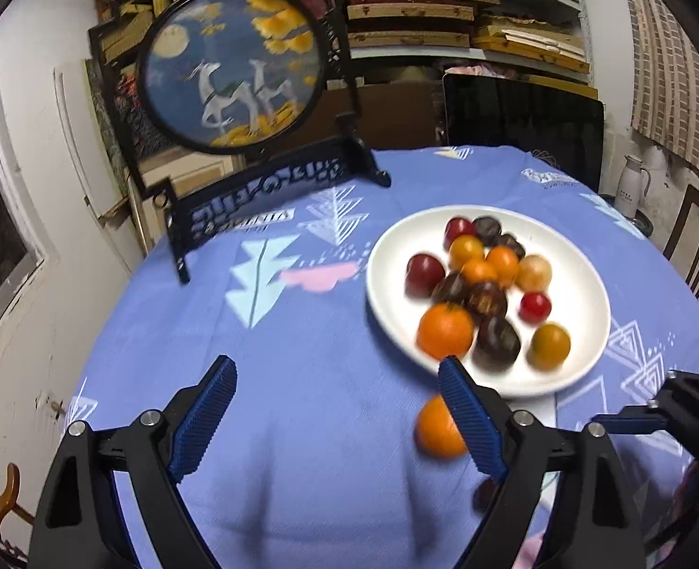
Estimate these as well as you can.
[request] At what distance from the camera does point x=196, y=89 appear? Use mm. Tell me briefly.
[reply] Roughly 296 millimeters from the viewpoint.
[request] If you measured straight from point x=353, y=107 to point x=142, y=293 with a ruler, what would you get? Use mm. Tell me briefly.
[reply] I get 474 millimeters.
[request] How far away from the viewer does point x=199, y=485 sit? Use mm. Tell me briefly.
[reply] I'd estimate 157 millimeters.
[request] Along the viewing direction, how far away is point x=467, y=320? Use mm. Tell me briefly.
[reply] 203 millimeters.
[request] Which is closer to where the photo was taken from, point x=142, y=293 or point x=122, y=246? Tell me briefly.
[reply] Point x=142, y=293 is nearer.
